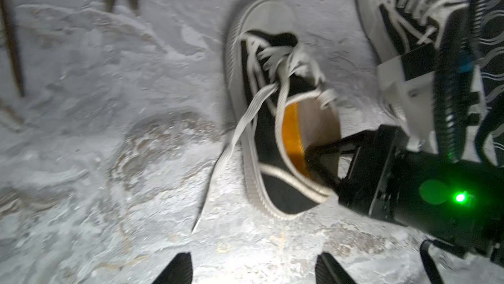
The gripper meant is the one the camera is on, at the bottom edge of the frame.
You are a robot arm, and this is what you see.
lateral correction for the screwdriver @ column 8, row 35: left
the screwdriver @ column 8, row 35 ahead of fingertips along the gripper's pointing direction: 150 mm
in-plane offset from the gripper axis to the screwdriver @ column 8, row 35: left by 224 mm, up by 88 mm
